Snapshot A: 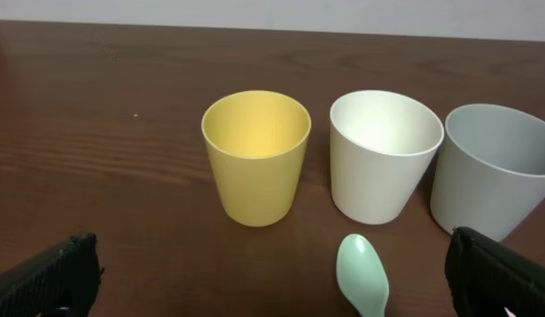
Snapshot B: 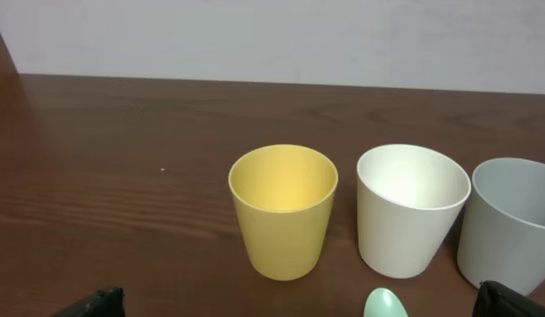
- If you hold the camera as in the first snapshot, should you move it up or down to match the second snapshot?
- Up.
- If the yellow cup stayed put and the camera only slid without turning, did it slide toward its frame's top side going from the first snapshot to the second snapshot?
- Yes.
